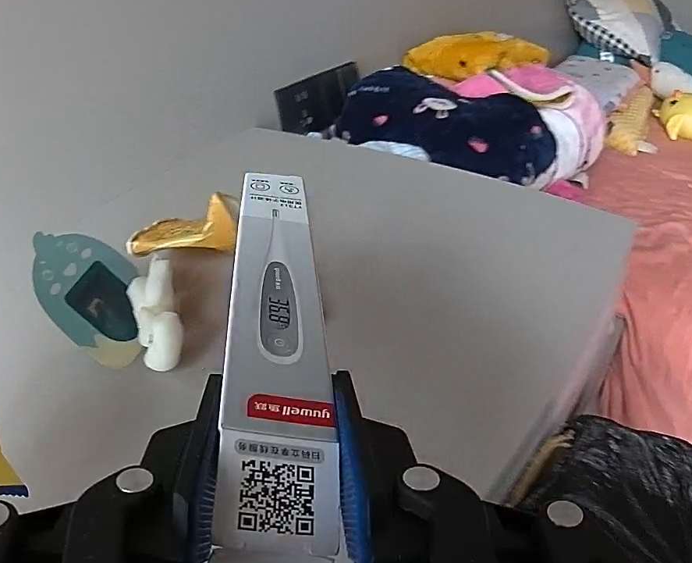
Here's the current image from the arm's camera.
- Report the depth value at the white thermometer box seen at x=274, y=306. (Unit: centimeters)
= 13.1
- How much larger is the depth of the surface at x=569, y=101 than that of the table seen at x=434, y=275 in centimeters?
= 44.9
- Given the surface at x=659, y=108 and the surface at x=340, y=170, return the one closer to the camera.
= surface at x=340, y=170
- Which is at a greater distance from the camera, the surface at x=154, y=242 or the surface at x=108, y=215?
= surface at x=108, y=215
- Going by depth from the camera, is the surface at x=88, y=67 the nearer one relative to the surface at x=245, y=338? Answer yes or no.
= no
